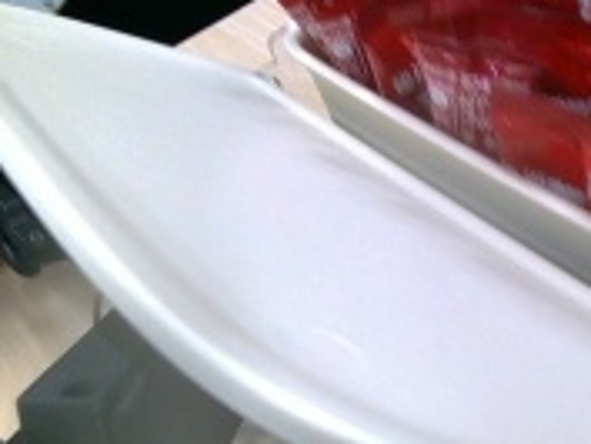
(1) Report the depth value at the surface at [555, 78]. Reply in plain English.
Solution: In camera coordinates, the surface at [555, 78] has a depth of 13.0 centimetres.
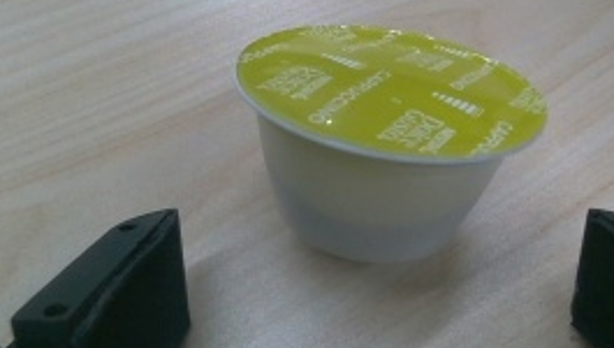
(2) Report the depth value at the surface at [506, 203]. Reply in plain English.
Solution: In camera coordinates, the surface at [506, 203] has a depth of 11.4 centimetres.
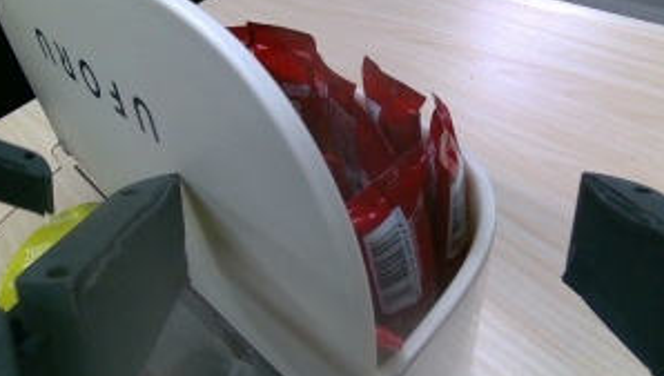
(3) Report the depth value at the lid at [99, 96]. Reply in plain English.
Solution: In camera coordinates, the lid at [99, 96] has a depth of 11.7 centimetres.
